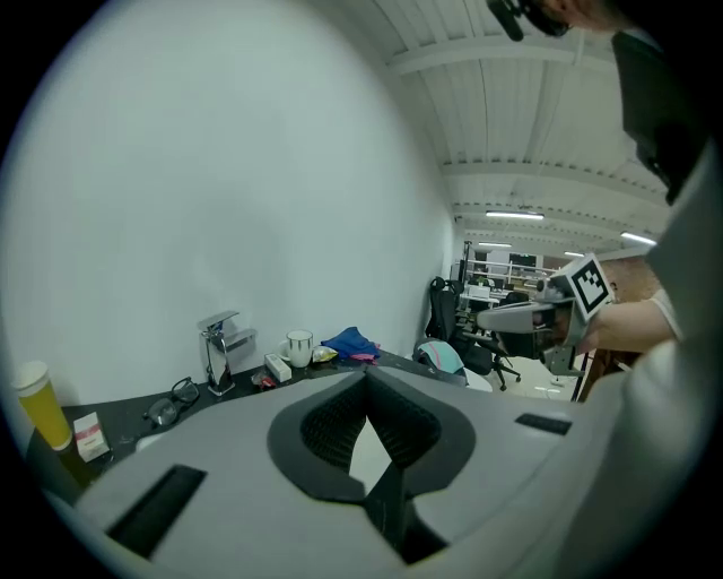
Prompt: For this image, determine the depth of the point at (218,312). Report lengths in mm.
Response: Roughly 337 mm from the viewpoint.

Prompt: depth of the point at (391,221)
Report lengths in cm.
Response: Around 102.8 cm.

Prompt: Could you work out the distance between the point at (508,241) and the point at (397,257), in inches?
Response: Roughly 204.3 in in a straight line.

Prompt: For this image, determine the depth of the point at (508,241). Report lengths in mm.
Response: Depth: 4125 mm.

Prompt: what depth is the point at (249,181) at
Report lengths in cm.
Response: 34.8 cm from the camera.

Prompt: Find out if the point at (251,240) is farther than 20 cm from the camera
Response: yes

